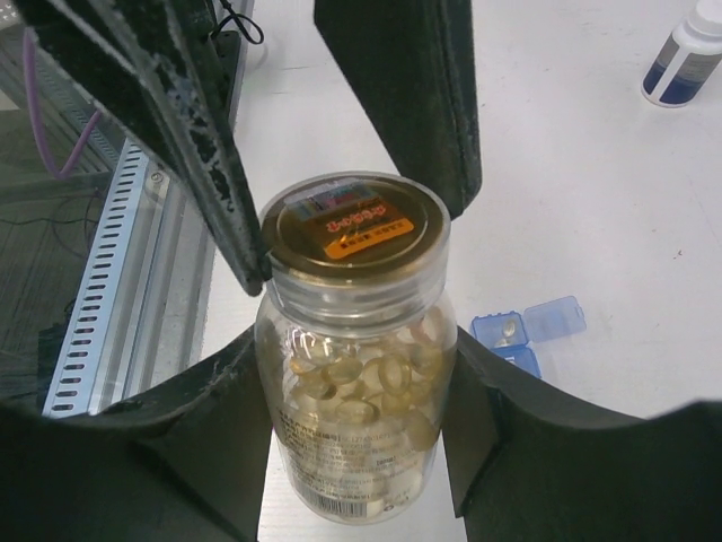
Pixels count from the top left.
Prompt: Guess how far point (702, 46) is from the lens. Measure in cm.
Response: About 39.8 cm.

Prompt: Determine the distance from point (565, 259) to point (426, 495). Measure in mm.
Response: About 224 mm.

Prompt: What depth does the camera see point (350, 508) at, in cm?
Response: About 11.3 cm.

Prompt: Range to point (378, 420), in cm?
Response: About 9.7 cm.

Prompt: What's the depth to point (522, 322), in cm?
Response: About 33.5 cm.

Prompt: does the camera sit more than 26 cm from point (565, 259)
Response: Yep.

